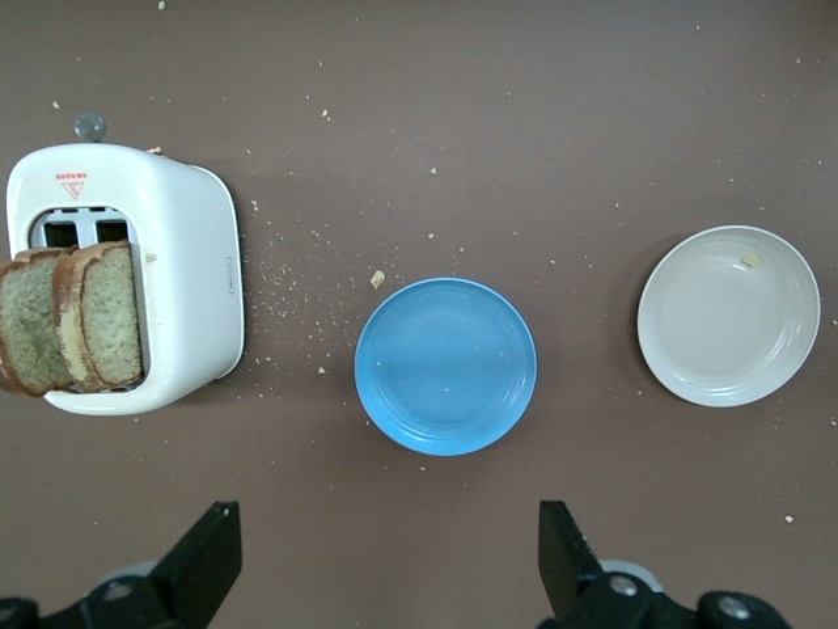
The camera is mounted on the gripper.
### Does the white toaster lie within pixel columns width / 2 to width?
no

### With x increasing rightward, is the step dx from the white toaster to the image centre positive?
yes

